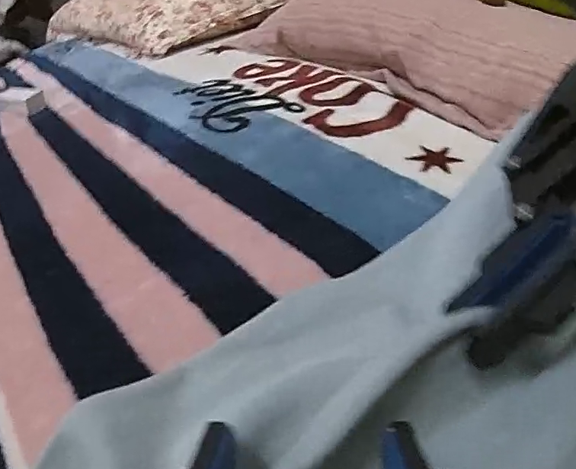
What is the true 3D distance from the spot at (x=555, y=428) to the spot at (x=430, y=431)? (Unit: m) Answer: 0.049
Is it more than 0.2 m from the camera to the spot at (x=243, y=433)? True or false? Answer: False
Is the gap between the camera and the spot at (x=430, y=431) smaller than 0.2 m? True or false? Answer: True
